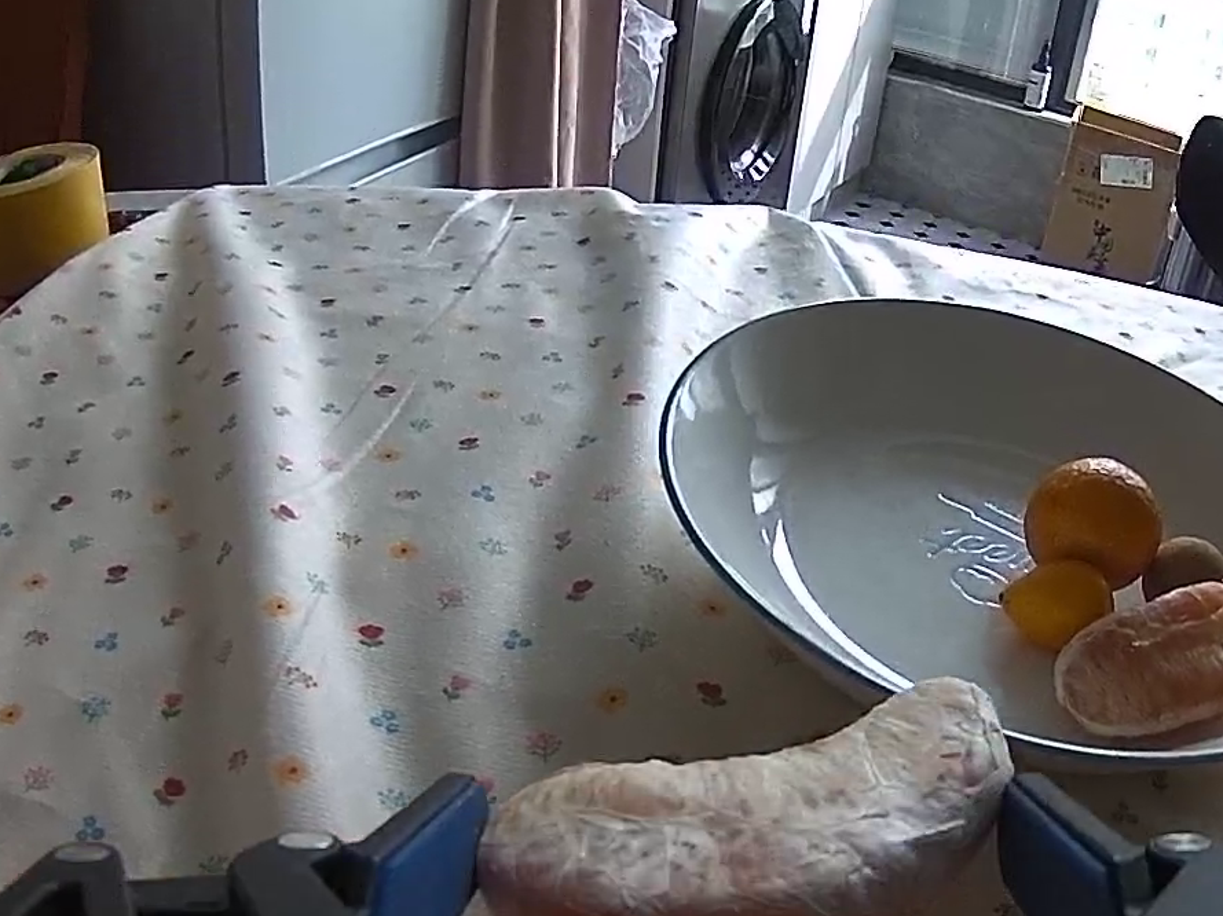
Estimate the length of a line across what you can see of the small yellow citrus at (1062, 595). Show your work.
Actual size: about 2.6 cm
Edges: (1016, 629), (1097, 570)
Size in the image = sqrt((1097 - 1016)^2 + (629 - 570)^2) = 100 px
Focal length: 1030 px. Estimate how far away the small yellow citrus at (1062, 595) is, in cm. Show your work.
Distance = focal length * actual size / size in the image = 1030 * 2.6 / 100 = 26.8 cm
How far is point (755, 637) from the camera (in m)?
0.26
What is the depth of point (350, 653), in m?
0.23
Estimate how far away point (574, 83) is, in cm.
116.8
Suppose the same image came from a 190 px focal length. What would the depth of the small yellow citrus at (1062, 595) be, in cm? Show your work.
Distance = focal length * actual size / size in the image = 190 * 2.6 / 100 = 4.9 cm
